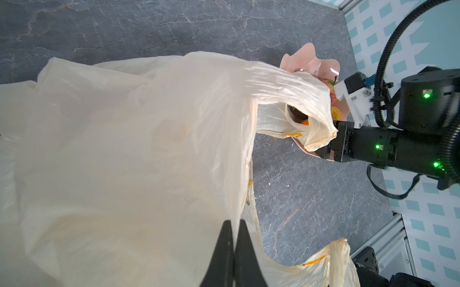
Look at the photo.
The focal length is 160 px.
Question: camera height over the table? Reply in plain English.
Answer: The camera is at 11.8 inches.

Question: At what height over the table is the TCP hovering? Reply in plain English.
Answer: The drop is 8.1 inches.

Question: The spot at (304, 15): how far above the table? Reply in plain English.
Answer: It's 0.0 inches up.

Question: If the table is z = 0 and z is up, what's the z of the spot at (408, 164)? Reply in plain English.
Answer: It's 7.9 inches up.

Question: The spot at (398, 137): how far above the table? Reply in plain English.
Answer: Its height is 7.7 inches.

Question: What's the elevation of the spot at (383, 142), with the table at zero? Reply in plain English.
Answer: Its height is 7.0 inches.

